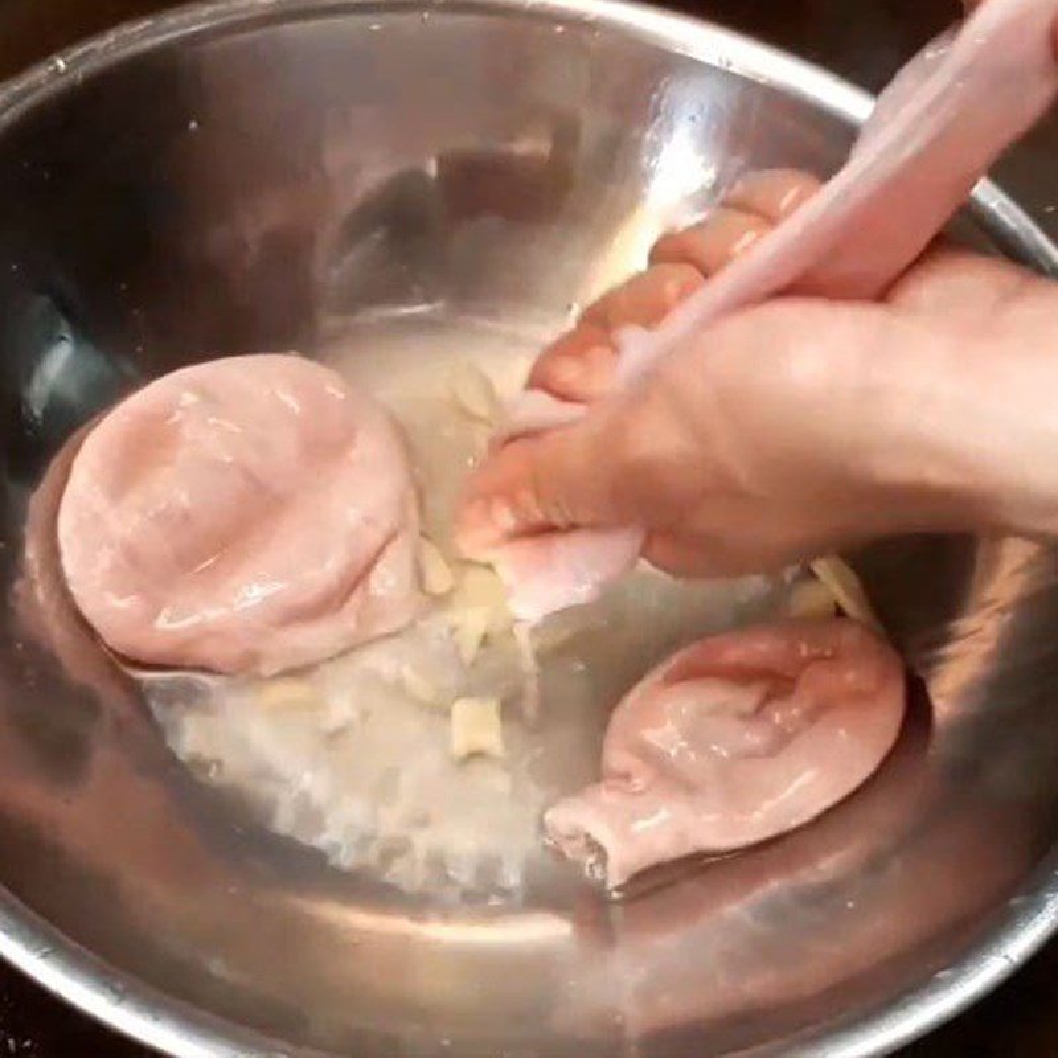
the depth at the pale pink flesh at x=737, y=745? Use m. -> 0.864
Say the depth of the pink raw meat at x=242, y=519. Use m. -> 0.903
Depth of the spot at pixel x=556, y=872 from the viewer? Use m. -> 0.868
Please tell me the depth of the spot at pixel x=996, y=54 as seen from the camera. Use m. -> 0.707
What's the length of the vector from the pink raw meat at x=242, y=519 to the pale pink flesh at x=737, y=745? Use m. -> 0.178
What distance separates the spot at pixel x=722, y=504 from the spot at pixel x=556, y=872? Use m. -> 0.145
